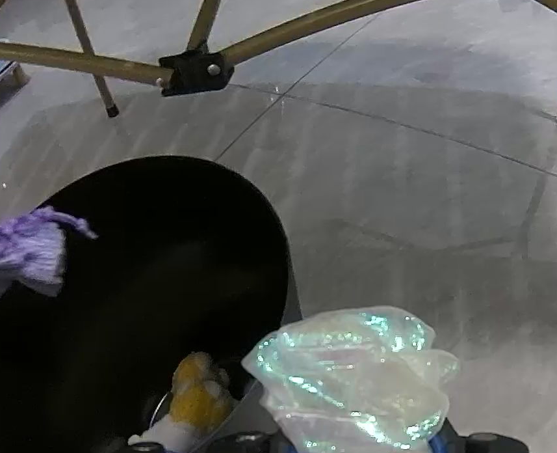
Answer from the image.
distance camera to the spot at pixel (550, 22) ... 985 mm.
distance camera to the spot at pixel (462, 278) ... 543 mm.
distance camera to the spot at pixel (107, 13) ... 1389 mm.
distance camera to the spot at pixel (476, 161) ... 671 mm.
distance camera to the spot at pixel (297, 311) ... 249 mm.
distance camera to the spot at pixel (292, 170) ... 712 mm.
